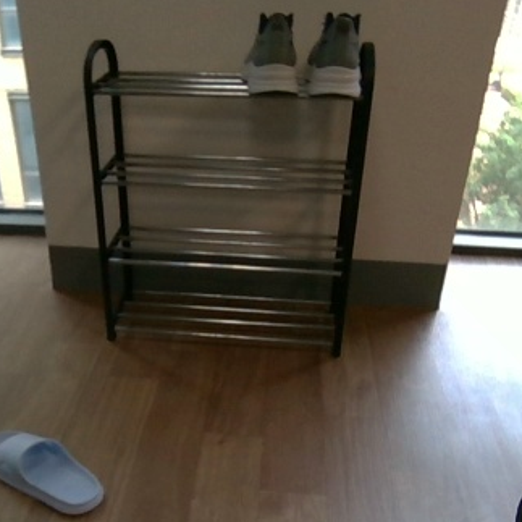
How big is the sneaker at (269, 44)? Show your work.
Physical size ≈ 13.2 cm
Edge pixels: (269, 16), (269, 91)
Apparent size = 91 - 16 = 75 px
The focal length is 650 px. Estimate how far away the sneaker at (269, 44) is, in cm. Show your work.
Distance from the camera = focal length * physical size / apparent size = 650 * 13.2 / 75 = 114.4 cm
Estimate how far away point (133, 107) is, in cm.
128.3
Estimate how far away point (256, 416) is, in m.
1.068
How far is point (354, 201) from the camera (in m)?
1.209
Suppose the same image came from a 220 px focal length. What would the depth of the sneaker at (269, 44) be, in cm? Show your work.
Distance from the camera = focal length * physical size / apparent size = 220 * 13.2 / 75 = 38.7 cm
